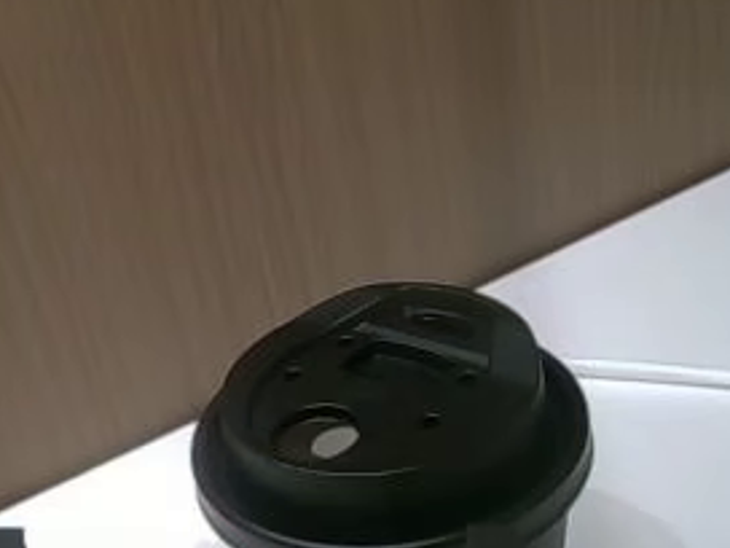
- how far away is the point at (527, 1) from the camera in this shot
(in cm) Reply in plain English.
- Roughly 46 centimeters.
- how far away is the point at (12, 468) from the camera in this shot
(in cm) Reply in plain English.
- Roughly 38 centimeters.
- how far away is the point at (277, 286) from the camera in this shot
(in cm) Reply in plain English.
- Roughly 42 centimeters.
- how far away is the point at (715, 278) from the camera in this shot
(in cm) Reply in plain English.
- Roughly 48 centimeters.
